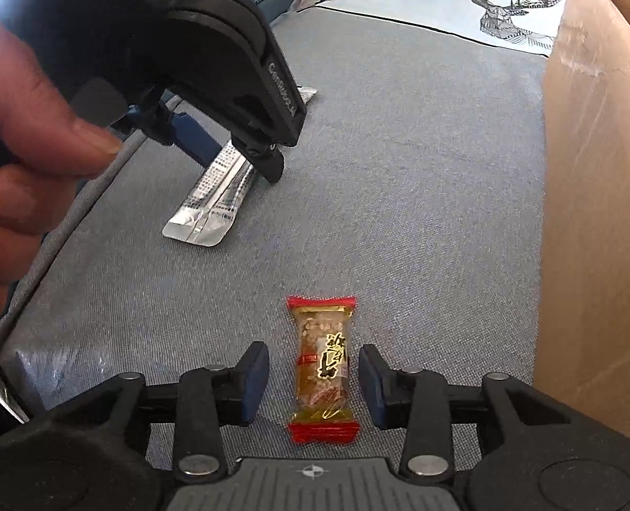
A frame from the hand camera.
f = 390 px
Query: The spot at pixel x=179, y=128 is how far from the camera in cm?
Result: 20.8
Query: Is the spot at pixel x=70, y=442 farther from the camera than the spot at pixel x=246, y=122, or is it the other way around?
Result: spot at pixel x=246, y=122
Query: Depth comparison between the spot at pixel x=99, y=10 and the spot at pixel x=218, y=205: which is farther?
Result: spot at pixel x=218, y=205
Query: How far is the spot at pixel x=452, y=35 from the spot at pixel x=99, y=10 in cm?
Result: 37.9
